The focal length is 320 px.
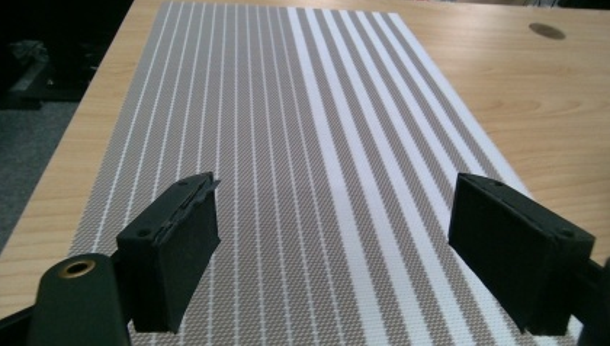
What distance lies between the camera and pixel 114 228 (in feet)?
0.595

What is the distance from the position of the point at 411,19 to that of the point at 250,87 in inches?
10.44

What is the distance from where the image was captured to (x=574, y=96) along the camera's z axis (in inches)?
13.02

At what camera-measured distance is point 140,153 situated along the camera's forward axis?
0.220 metres

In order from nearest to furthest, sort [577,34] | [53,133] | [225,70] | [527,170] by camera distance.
[527,170], [225,70], [577,34], [53,133]

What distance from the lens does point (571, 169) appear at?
0.838 feet

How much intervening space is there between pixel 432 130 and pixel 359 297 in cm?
16.5

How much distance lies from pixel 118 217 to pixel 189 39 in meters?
0.213

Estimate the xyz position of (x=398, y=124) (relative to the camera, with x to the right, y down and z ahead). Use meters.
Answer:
(0.080, -0.042, 0.270)

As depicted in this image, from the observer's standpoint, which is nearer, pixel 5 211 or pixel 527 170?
pixel 527 170

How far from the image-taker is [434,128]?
0.890 feet

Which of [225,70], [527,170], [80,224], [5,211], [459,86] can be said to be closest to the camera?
[80,224]

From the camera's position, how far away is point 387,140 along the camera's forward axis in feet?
0.835

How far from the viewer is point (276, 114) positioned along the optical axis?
0.858ft

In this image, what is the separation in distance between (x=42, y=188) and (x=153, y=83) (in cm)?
12.0

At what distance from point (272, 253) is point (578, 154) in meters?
0.276

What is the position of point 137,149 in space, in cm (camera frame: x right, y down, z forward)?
(-11.8, -1.7, 22.2)

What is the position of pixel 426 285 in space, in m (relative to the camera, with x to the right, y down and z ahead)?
(0.069, 0.064, 0.178)

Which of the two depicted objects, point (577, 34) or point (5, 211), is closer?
point (577, 34)

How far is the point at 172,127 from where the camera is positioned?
0.239 m

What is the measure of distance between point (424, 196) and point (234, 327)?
0.148m

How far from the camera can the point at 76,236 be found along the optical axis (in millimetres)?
176

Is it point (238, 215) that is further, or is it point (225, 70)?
point (225, 70)
